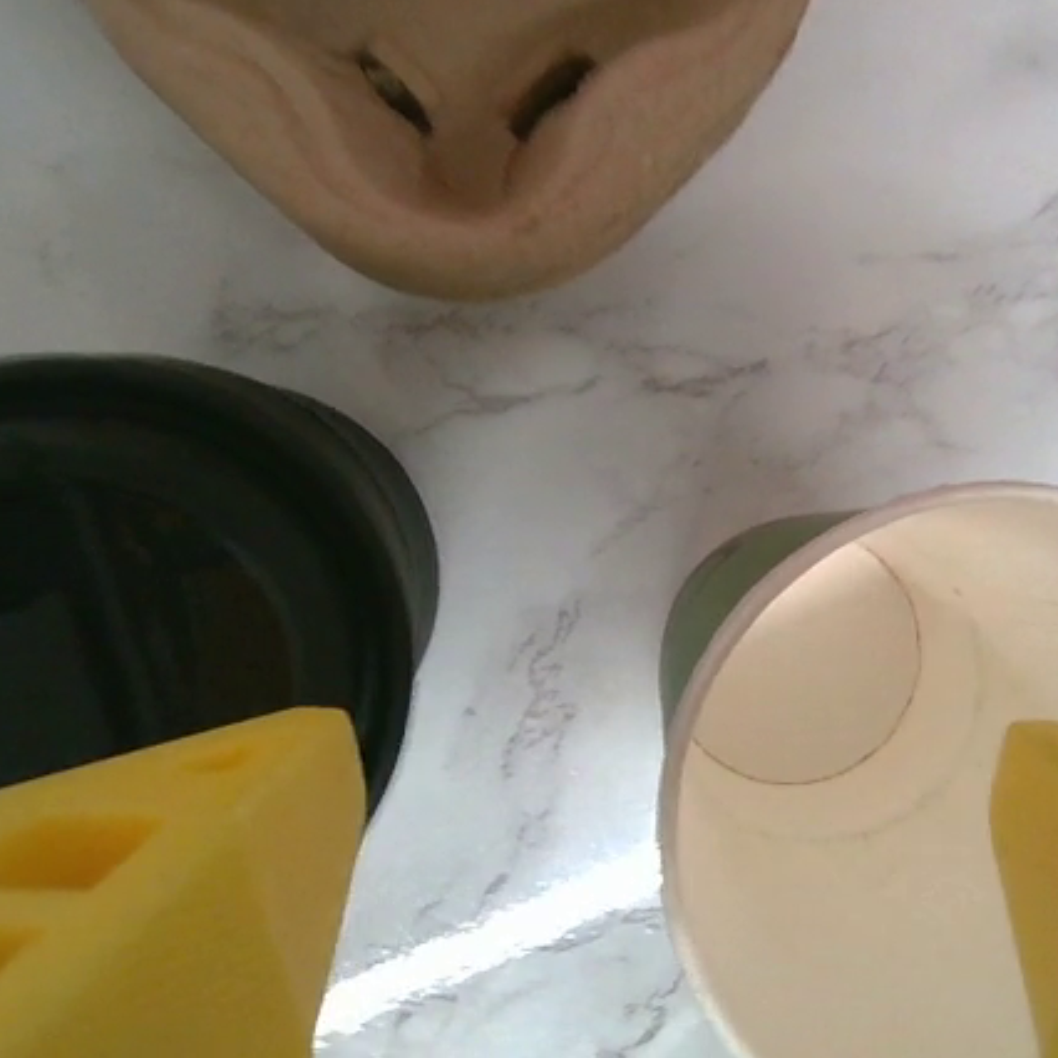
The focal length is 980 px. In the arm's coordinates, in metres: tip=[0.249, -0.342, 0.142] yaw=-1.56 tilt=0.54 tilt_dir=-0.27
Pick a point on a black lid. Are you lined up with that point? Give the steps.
Black lid: pixel (140, 552)
Going straight down, the gripper lands at: (588, 590)
Error right in the picture ≈ -0.063 m
Error up in the picture ≈ 0.019 m
Picture right, in the arm's axes = (cos(yaw), sin(yaw)) = (cos(-1.56), sin(-1.56)) = (0.011, -1.000)
Picture up, in the arm's axes = (-sin(yaw), cos(yaw)) = (1.000, 0.011)
Move = error right × picture right + error up × picture up = -0.063 × (0.011, -1.000) + 0.019 × (1.000, 0.011) = (0.018, 0.063) m
Target = tip + move = (0.249, -0.342) + (0.018, 0.063) = (0.267, -0.279) m
Distance to move = √(0.018² + 0.063²) = 0.066 m
Lined up (within 0.02 m)? 0.066 ≥ 0.02, so no
